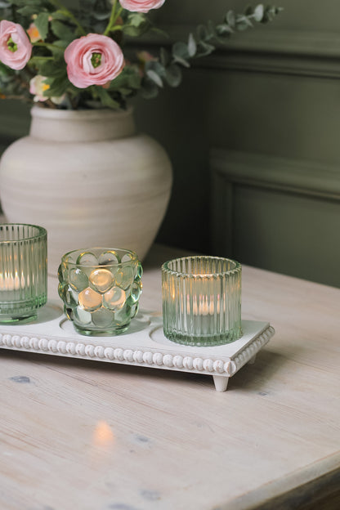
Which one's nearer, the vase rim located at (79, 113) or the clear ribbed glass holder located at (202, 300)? clear ribbed glass holder
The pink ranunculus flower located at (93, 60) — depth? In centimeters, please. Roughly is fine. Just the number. 123
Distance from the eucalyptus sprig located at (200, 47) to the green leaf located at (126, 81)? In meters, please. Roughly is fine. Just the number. 0.17
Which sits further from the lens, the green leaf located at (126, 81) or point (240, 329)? green leaf located at (126, 81)
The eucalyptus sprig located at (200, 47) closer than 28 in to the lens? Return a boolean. false
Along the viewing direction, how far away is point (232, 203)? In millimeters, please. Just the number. 1510
